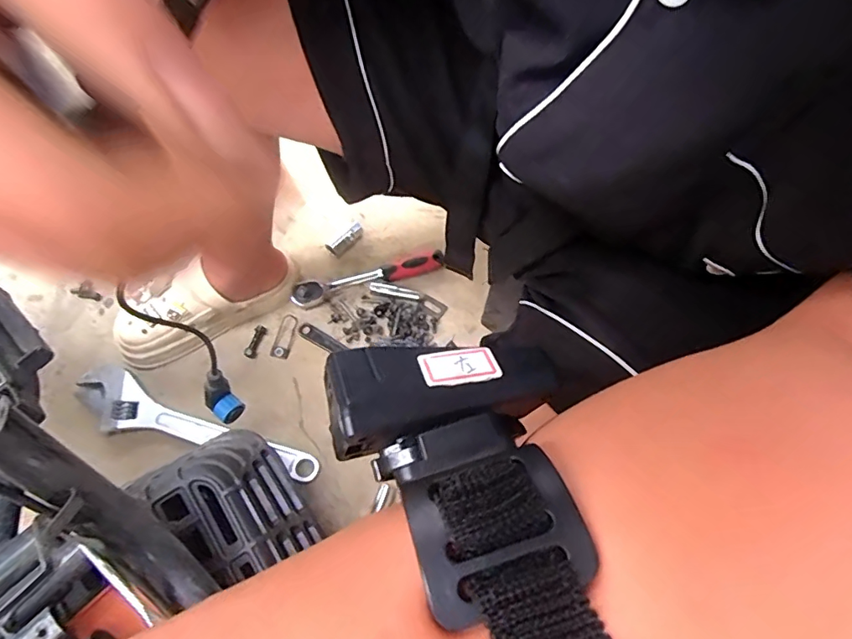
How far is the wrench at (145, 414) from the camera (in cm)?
68.9
